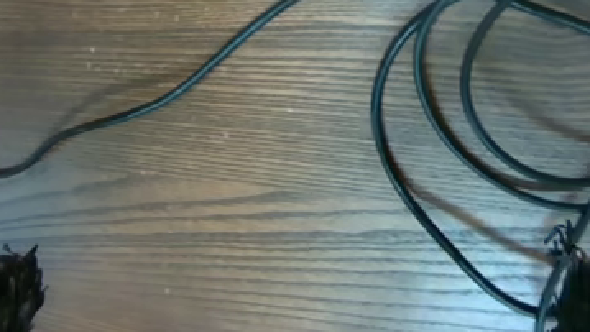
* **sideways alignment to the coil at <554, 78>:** 107 millimetres right
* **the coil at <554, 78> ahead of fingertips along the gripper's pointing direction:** 137 millimetres
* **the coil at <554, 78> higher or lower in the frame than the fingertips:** higher
